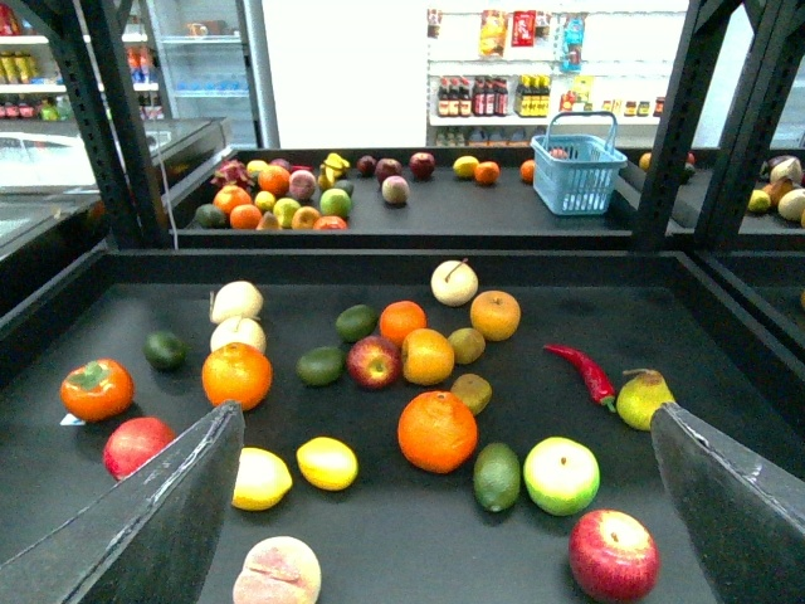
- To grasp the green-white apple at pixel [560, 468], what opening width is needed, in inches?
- 3.2 inches or so.
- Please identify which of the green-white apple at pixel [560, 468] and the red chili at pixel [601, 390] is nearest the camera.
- The green-white apple is in front.
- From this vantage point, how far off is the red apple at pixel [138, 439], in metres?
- Depth: 0.577 metres.
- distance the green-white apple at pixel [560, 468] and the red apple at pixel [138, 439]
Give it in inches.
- ~18.9 inches
